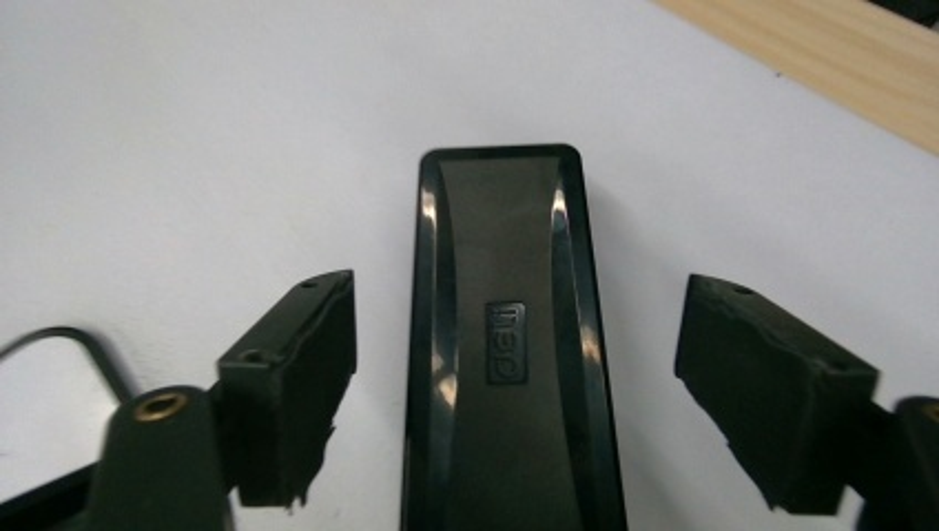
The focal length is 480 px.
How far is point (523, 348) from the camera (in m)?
0.119
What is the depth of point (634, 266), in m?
0.156
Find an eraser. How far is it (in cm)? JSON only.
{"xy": [503, 332], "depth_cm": 12.1}
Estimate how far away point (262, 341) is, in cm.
7.1
